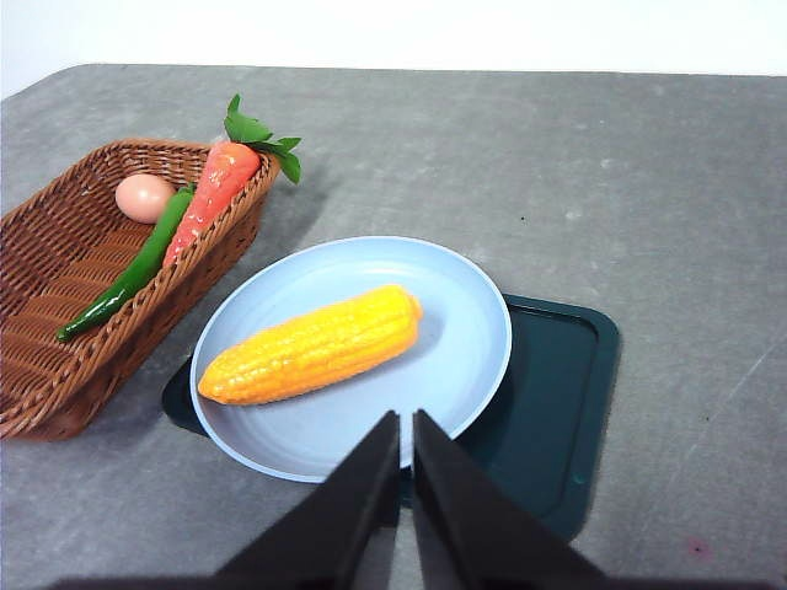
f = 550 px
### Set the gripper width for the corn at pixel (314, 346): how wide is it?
~0.044 m

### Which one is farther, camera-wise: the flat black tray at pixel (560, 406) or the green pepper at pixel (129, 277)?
The green pepper

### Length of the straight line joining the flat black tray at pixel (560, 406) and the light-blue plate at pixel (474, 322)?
~0.076 m

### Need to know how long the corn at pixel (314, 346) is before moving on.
~0.137 m

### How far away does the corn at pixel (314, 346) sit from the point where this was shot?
~0.318 m

